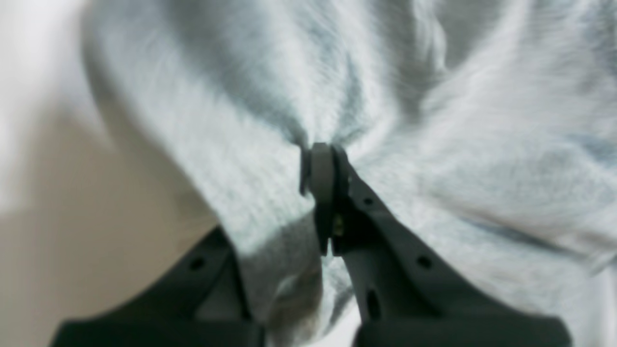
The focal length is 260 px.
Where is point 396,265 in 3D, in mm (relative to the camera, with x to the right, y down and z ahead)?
(20, 22, 63)

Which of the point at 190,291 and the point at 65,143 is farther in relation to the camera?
the point at 65,143

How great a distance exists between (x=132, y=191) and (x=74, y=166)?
0.020 m

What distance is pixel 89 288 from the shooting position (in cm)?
9.5

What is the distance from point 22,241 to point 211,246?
74 mm

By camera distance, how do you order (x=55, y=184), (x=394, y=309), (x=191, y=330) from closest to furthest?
1. (x=191, y=330)
2. (x=394, y=309)
3. (x=55, y=184)

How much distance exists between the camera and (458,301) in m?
0.052

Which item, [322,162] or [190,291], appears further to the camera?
[322,162]

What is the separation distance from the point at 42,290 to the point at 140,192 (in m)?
0.046

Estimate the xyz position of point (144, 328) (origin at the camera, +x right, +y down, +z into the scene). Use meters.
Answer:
(-0.026, 0.023, 0.039)

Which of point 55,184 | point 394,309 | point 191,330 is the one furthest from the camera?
point 55,184

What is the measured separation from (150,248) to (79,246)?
2.3cm

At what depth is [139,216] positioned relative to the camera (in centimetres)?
10.0

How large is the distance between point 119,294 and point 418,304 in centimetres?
10.6

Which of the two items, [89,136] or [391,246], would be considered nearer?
[391,246]

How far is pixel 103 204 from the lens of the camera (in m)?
0.096

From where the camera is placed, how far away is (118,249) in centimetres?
9.8

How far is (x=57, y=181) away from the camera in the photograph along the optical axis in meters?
0.091

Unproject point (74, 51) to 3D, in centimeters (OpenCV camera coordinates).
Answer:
(-8.7, -4.5, 9.3)

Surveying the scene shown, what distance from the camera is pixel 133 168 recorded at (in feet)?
0.325

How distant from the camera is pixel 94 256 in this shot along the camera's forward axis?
0.095 metres

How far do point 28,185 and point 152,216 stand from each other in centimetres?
4.0

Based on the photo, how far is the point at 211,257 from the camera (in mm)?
68
